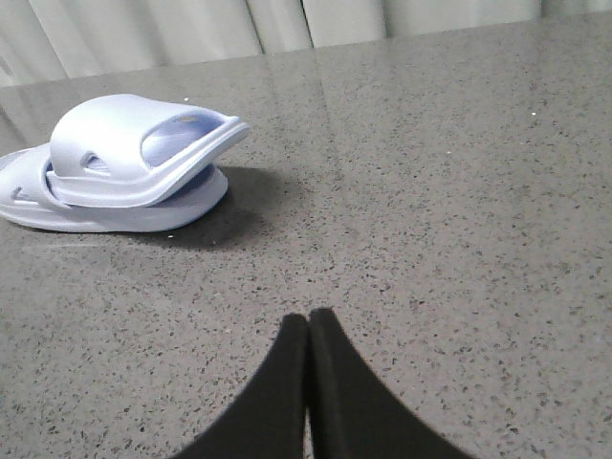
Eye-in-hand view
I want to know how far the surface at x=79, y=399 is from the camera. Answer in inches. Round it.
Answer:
Roughly 10 inches.
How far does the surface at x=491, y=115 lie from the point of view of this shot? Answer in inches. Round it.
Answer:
The surface at x=491, y=115 sits about 15 inches away.
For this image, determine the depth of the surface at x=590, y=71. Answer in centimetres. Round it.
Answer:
Close to 39 centimetres.
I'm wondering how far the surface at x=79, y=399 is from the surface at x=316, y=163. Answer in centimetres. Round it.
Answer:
Roughly 23 centimetres.
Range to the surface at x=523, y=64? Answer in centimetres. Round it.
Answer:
Depth: 43 centimetres.
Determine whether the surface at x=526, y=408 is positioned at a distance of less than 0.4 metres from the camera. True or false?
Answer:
True
